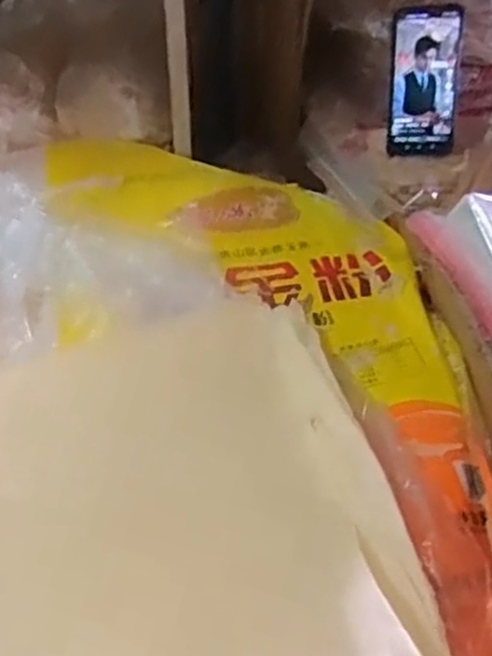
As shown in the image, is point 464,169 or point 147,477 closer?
point 147,477

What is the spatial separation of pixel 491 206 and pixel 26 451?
1.636 feet

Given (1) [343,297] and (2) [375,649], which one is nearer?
(2) [375,649]

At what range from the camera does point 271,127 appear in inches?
41.49

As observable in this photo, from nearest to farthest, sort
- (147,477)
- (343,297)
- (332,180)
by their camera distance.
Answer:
(147,477) → (343,297) → (332,180)

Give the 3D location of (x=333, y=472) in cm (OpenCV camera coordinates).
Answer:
(7.1, 11.8, 55.0)

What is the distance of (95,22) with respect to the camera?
3.553 feet

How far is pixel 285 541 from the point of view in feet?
1.692

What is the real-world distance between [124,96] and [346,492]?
2.158ft

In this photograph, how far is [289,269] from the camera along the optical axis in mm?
788

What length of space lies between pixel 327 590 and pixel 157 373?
271 mm

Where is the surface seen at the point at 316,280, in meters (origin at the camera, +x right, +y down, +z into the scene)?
(0.078, -0.050, 0.779)

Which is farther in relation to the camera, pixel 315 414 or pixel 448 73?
pixel 448 73

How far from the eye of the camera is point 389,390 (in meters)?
0.668

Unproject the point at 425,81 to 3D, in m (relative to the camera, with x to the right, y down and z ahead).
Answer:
(0.204, -0.278, 0.829)

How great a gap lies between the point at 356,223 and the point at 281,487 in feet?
1.334

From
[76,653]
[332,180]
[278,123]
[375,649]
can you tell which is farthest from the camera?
[278,123]

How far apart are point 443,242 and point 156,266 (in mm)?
292

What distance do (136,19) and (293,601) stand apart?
91.2 centimetres

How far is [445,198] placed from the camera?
0.790 meters

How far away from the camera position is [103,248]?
2.417 ft

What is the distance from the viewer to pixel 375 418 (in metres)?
0.610

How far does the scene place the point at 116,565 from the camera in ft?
1.727
